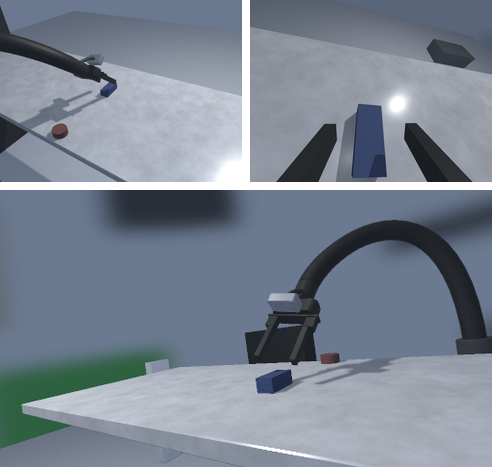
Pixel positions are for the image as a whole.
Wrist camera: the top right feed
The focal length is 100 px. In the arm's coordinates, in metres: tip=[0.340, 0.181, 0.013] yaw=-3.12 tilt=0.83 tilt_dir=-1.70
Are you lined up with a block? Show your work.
Block: at (369, 143)
Spot straight below the gripper: (366, 135)
Gap right in the image ≈ 0.003 m
Gap up in the image ≈ -0.009 m
Image right, in the arm's axes = (cos(yaw), sin(yaw)) = (cos(-3.12), sin(-3.12)) = (-1.000, -0.022)
Image up, in the arm's axes = (-sin(yaw), cos(yaw)) = (0.022, -1.000)
Move = gap right * image right + gap up * image up = 0.003 * (-1.000, -0.022) + (-0.009) * (0.022, -1.000) = (-0.003, 0.009) m
Goal = tip + move = (0.340, 0.181) + (-0.003, 0.009) = (0.337, 0.190) m
Length of the move = sqrt((-0.003)^2 + 0.009^2) = 0.009 m
Lined up (within 0.02 m)? 0.009 < 0.02, so yes
